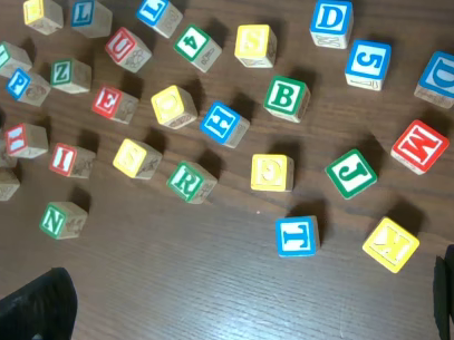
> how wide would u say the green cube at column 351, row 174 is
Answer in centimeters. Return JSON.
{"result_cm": 2.9}
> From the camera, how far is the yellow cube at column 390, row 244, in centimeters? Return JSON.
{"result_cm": 26.7}
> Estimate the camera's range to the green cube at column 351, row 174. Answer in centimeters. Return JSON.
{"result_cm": 28.2}
